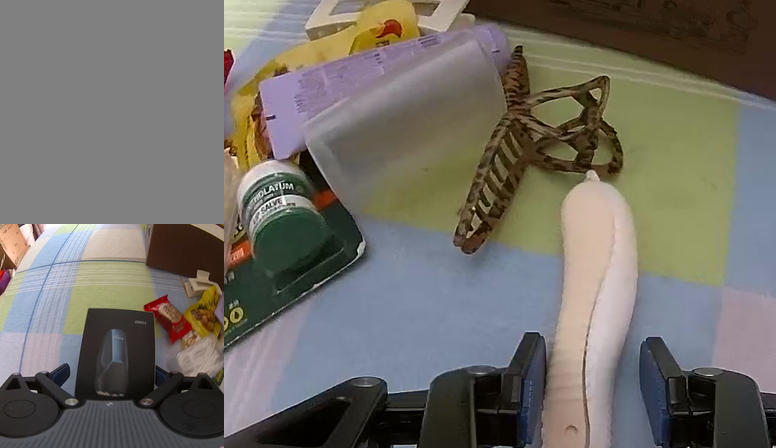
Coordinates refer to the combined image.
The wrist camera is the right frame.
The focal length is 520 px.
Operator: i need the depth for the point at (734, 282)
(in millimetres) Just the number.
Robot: 180
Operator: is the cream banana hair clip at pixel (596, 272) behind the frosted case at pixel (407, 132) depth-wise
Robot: No.
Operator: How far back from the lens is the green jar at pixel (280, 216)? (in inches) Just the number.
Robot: 7.2
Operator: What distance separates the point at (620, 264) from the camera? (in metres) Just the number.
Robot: 0.148
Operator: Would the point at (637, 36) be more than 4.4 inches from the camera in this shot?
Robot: Yes.
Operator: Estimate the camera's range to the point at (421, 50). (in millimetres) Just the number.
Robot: 221
